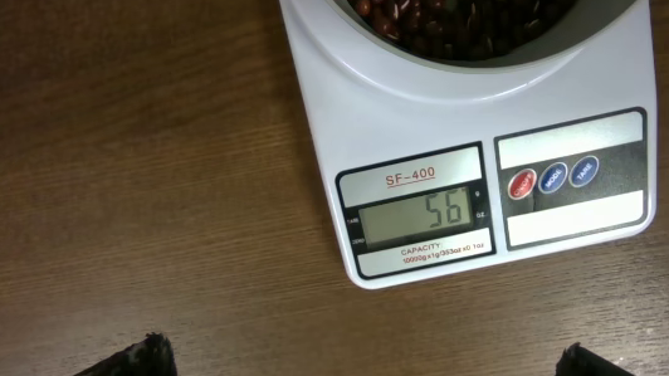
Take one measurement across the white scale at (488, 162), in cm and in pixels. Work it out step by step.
Physical span ≈ 15.3 cm
Edge pixels: (314, 142), (655, 114)
Span in pixels = sqrt((655 - 314)^2 + (142 - 114)^2) = 342 px
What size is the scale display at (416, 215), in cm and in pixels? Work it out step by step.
Physical span ≈ 5.2 cm
Edge pixels: (362, 227), (469, 204)
Span in pixels = sqrt((469 - 362)^2 + (227 - 204)^2) = 109 px
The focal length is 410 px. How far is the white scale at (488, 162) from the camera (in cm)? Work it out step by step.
Depth = focal length * physical span / span in pixels = 410 * 15.3 / 342 = 18.3 cm
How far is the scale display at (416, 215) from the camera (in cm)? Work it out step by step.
Depth = focal length * physical span / span in pixels = 410 * 5.2 / 109 = 19.6 cm
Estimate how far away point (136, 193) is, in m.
0.214
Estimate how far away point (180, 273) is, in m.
0.222
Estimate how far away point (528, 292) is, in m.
0.219
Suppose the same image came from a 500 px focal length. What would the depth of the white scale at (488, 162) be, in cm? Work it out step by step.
Depth = focal length * physical span / span in pixels = 500 * 15.3 / 342 = 22.4 cm
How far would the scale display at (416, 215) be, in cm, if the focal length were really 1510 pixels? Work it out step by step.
Depth = focal length * physical span / span in pixels = 1510 * 5.2 / 109 = 72.0 cm
